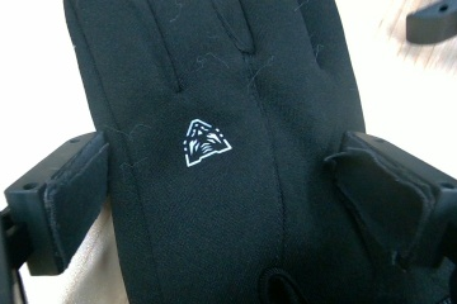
In camera coordinates, the small white triangle logo has a depth of 98 millimetres.
Measured across, the small white triangle logo comes to 14 millimetres.
